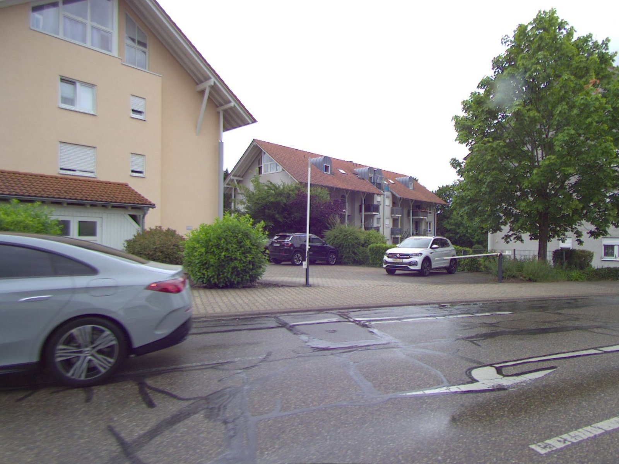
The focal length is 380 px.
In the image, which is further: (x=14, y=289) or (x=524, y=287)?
(x=524, y=287)

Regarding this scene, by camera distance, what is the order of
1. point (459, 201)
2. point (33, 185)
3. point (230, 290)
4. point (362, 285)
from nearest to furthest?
point (230, 290), point (362, 285), point (33, 185), point (459, 201)

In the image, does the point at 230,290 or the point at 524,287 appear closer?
the point at 230,290

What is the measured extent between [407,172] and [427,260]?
54.3m

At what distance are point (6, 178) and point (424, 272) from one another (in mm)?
14538

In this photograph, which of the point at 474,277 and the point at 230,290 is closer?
the point at 230,290

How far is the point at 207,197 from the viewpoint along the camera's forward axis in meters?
23.1

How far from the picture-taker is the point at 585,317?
6.89 m

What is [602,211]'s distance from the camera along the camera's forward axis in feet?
42.1

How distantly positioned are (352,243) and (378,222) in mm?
28665

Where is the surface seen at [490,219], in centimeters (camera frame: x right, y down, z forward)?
(717, -49, 1466)

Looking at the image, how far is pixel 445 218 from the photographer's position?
63721 mm

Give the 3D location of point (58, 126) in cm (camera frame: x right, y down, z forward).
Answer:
(-1085, -439, 1721)

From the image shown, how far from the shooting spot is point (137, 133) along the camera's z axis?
19.6m

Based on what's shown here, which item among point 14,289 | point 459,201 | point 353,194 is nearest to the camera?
point 14,289

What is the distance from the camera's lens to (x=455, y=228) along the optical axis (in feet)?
202

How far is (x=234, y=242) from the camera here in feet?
32.1

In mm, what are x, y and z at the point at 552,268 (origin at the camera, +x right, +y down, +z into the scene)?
(9333, 1362, 14109)

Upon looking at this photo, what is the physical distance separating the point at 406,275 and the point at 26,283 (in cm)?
1148

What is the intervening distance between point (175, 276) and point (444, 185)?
66.1 meters

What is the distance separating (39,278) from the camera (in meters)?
3.69

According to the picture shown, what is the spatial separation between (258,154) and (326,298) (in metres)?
38.4

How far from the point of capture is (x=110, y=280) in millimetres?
3846
